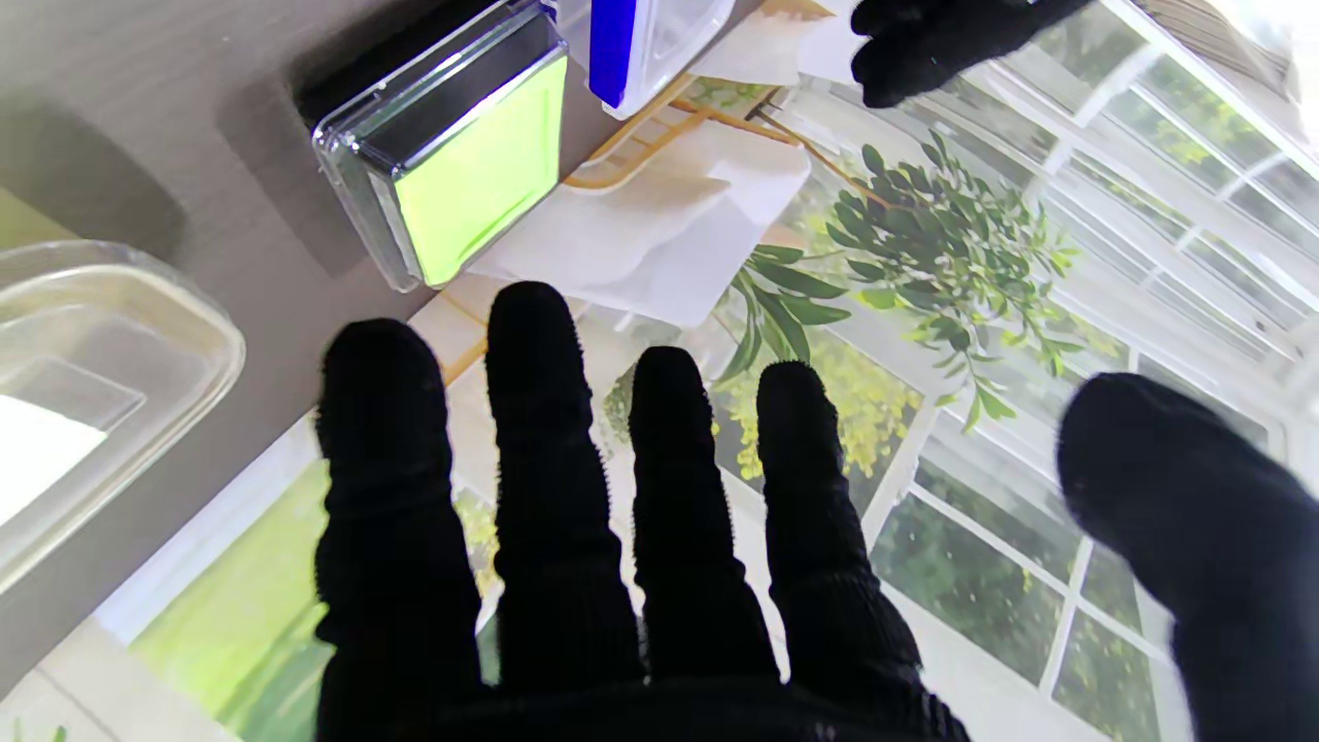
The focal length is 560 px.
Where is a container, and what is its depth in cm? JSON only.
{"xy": [437, 140], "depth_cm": 27.3}
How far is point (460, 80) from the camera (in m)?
0.275
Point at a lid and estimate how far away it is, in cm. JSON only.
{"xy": [121, 346], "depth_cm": 18.9}
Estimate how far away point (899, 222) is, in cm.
66.0
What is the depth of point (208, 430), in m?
0.369
